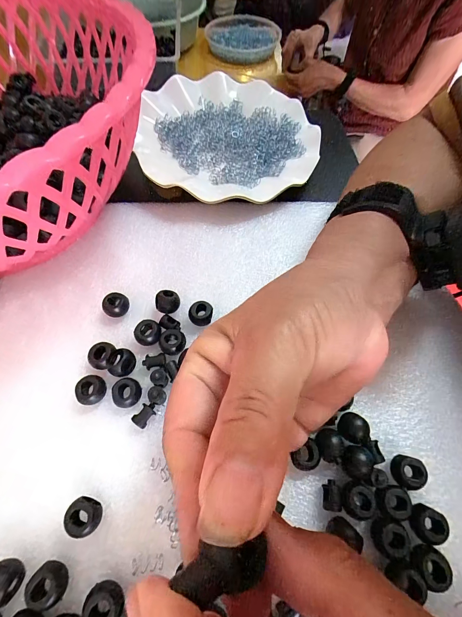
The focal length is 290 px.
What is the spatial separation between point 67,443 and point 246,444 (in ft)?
0.488

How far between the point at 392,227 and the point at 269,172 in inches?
6.31

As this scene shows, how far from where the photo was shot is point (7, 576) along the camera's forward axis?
0.143m

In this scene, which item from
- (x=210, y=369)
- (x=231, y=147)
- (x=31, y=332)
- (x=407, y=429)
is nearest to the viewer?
(x=210, y=369)

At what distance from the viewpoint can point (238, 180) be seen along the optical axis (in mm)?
276

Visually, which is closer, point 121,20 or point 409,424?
point 409,424

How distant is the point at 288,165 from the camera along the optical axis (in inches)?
11.20

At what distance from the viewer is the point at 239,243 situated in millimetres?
247

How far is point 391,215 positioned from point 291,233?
0.101 metres

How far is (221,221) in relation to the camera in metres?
0.257

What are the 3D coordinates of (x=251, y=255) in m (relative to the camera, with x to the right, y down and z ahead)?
(0.017, -0.044, 0.242)

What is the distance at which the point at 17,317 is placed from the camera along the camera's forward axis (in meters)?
0.214

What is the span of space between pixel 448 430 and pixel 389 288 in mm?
106

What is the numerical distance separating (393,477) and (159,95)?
14.96 inches

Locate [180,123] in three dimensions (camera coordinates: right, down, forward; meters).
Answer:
(-0.051, -0.188, 0.297)

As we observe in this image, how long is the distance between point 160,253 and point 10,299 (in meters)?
0.116

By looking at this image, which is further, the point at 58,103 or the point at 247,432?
the point at 58,103

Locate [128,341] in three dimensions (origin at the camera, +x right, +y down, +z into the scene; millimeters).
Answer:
(-72, 23, 207)

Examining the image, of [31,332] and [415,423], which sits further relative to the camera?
[31,332]

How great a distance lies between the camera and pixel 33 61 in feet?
0.918

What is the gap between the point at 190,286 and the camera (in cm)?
22.7

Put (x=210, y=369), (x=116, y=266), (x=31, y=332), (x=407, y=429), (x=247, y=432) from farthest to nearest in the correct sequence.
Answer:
(x=116, y=266), (x=31, y=332), (x=407, y=429), (x=210, y=369), (x=247, y=432)

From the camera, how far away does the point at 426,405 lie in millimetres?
187
